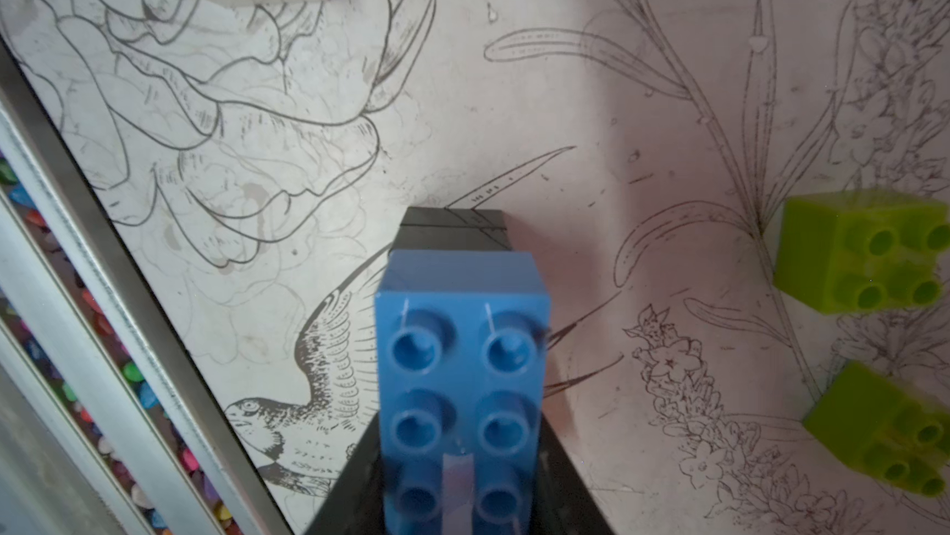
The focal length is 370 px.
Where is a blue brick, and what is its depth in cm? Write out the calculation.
Position in the image: (460, 304)
Edges: (380, 403), (541, 403)
Span in the image = 541 - 380 = 161 px
True span ~ 3.0 cm
Distance from the camera = focal length * true span / span in the image = 370 * 3.0 / 161 = 6.9 cm
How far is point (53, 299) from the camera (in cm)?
13.3
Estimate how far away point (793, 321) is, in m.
0.138
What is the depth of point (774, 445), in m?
0.153
